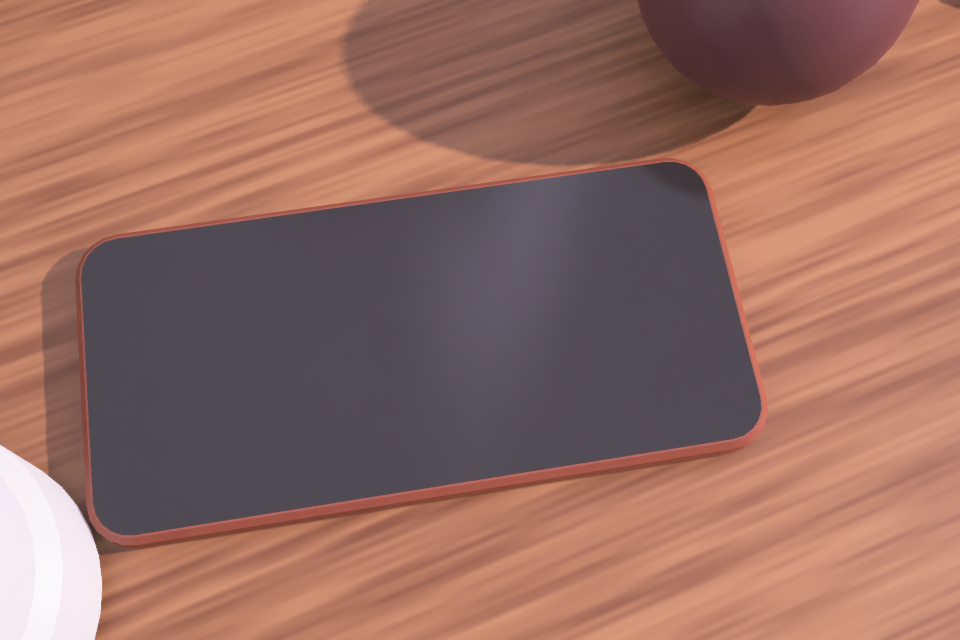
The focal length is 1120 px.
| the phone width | 8 cm. |
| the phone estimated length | 16 cm. |
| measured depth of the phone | 27 cm. |
